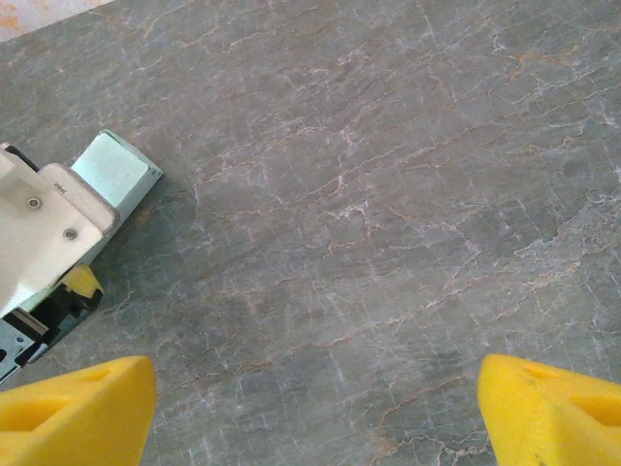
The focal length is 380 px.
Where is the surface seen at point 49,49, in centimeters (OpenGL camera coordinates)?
(-36.8, 25.2, -52.3)

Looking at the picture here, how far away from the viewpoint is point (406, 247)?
276 mm

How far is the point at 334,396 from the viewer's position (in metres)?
0.26

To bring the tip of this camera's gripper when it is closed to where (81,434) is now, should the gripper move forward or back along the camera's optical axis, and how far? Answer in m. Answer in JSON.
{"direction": "back", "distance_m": 0.027}

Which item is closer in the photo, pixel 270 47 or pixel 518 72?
pixel 518 72

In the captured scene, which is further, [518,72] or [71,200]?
[518,72]

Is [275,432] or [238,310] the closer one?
[275,432]

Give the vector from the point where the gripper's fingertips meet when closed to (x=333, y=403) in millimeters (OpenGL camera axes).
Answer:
(12, -81, -161)

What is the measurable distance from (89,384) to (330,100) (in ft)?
1.02

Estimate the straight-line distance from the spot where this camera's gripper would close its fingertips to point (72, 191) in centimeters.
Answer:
15.5

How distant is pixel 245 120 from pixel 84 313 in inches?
8.64

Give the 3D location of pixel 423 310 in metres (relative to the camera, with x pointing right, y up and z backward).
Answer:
(0.074, -0.054, -0.257)

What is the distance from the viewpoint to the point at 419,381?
0.795 feet

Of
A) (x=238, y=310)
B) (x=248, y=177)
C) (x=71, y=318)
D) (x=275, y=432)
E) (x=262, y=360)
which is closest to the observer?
(x=71, y=318)

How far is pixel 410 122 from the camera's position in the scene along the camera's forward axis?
30.9 centimetres

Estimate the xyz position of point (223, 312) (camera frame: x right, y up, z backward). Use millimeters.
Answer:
(-72, -66, -303)

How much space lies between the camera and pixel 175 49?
1.431ft

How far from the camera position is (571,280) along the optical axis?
0.774 feet

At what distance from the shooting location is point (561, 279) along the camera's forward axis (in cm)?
23.8

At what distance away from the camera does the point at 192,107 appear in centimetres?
39.4

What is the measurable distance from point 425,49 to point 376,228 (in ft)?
0.56

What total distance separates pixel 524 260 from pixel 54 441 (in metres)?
0.26

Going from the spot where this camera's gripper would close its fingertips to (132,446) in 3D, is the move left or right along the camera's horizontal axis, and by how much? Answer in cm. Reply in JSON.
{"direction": "left", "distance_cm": 4.1}

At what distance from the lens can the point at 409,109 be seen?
0.31 meters

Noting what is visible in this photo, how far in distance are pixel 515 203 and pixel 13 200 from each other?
11.48 inches

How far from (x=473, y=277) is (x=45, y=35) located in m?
0.65

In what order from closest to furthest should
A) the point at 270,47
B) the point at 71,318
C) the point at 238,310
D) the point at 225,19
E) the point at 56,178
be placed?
the point at 56,178 → the point at 71,318 → the point at 238,310 → the point at 270,47 → the point at 225,19
